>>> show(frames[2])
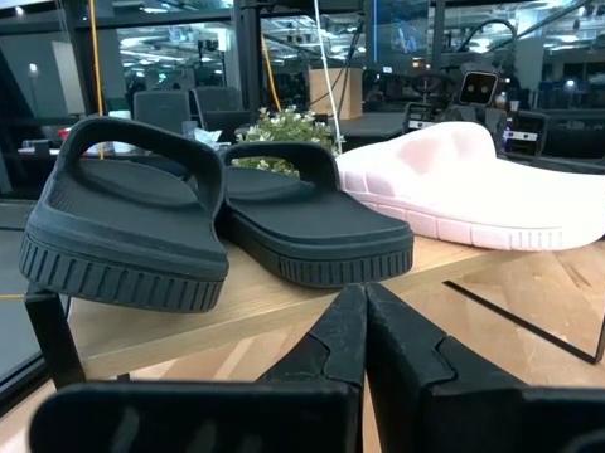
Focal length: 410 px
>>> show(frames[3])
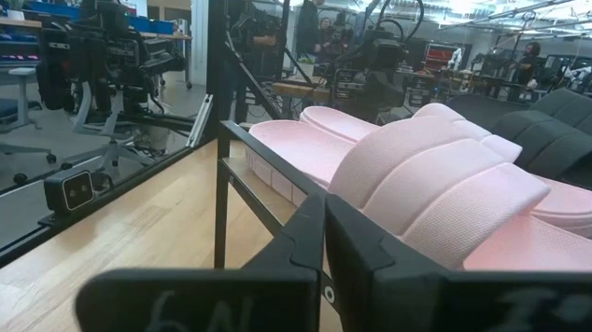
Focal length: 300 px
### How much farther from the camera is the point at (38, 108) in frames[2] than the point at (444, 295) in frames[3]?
402.6 centimetres

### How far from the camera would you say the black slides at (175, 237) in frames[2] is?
roughly 17.4 centimetres

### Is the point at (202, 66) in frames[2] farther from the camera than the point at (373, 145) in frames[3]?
yes

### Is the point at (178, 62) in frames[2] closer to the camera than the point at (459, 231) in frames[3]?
no

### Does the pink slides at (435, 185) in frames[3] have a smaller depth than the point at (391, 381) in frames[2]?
no

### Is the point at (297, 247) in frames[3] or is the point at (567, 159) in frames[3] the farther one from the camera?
the point at (567, 159) in frames[3]

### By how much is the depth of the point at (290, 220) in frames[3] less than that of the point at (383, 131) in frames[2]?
97.5 centimetres

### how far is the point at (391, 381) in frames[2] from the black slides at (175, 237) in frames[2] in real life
roughly 12.5 centimetres

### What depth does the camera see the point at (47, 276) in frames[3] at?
roughly 30.9 centimetres

